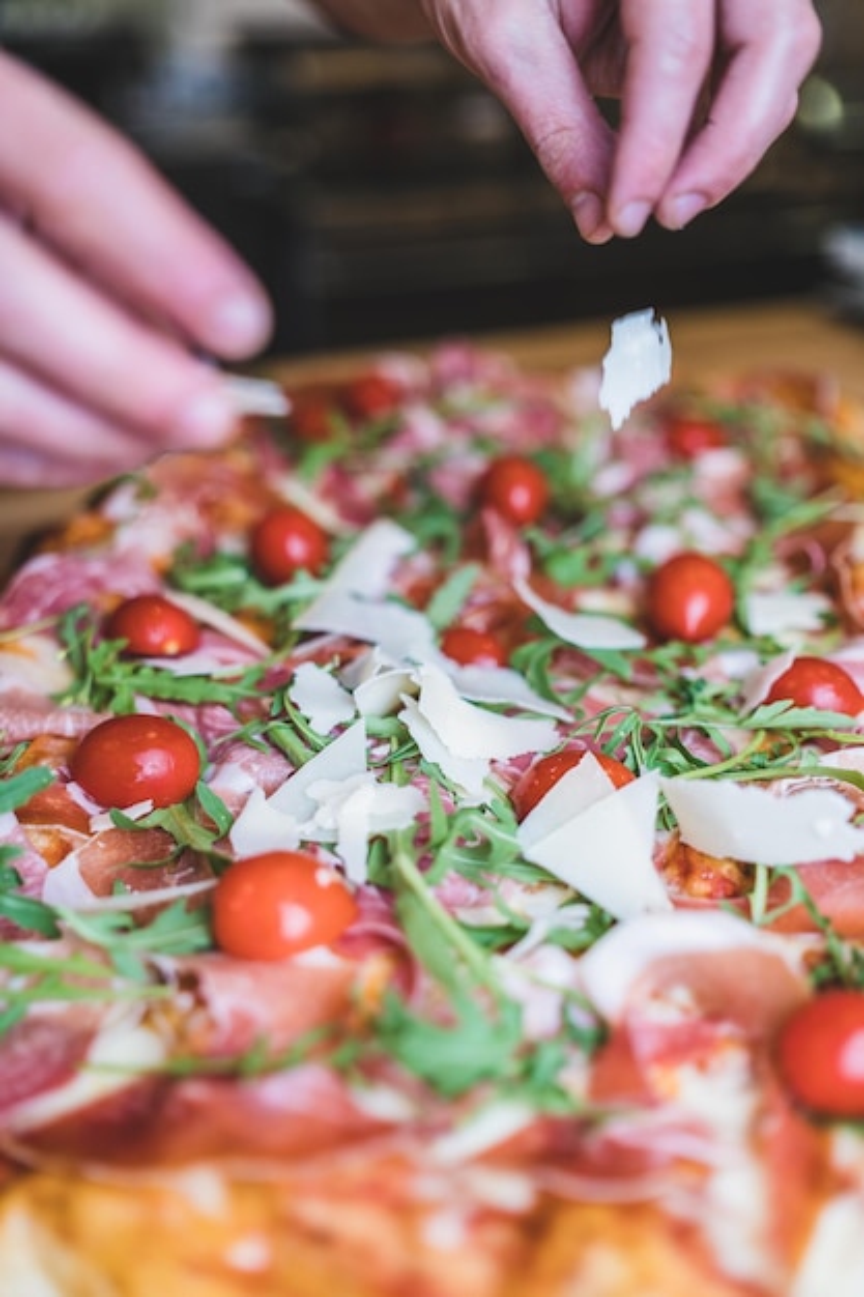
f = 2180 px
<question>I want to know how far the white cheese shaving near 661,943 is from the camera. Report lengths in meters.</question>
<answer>0.446</answer>
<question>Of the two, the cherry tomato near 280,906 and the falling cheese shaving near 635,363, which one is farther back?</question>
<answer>falling cheese shaving</answer>
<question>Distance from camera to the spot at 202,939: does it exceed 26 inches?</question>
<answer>no</answer>
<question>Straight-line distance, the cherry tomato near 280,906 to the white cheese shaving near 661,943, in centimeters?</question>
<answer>7.8</answer>
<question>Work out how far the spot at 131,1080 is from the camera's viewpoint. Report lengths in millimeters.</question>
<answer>430</answer>
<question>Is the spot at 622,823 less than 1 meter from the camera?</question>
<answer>yes</answer>
